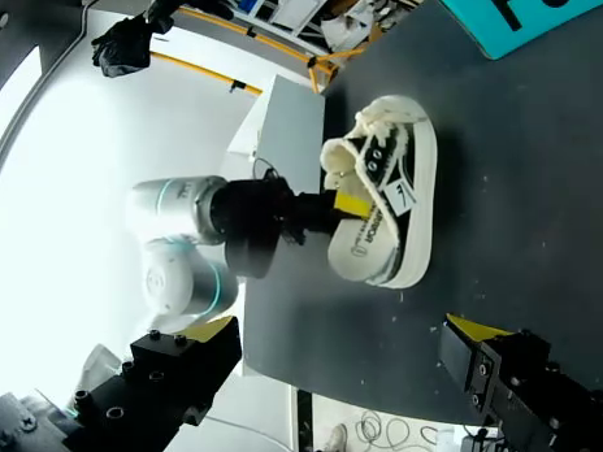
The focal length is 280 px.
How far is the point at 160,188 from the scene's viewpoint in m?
0.36

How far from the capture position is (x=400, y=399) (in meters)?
0.26

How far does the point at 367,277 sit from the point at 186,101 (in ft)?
6.15

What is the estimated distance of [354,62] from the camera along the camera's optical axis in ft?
1.82

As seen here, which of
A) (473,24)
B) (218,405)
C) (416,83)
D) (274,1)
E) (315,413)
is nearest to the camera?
(473,24)

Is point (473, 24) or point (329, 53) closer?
point (473, 24)

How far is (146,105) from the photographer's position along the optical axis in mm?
1514

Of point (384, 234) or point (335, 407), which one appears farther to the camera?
point (335, 407)

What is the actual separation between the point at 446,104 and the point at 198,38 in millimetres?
2175

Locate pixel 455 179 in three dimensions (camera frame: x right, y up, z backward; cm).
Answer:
(17.0, 5.2, -26.7)

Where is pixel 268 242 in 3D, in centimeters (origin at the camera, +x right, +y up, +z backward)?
(-3.9, -1.9, -31.8)

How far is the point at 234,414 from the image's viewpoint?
1.38 metres

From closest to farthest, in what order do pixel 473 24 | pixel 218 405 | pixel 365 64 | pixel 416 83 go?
pixel 473 24 → pixel 416 83 → pixel 365 64 → pixel 218 405

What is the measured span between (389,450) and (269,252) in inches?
51.70

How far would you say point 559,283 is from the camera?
0.475 ft

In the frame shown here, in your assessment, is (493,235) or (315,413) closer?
(493,235)

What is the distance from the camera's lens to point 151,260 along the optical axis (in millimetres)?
348

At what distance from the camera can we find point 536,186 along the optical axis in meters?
0.18

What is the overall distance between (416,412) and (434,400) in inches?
1.19

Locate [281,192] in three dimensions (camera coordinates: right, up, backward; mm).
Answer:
(-23, 37, -308)

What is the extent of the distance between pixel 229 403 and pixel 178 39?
2552 mm

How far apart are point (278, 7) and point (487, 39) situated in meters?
2.17

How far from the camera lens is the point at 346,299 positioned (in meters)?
0.39
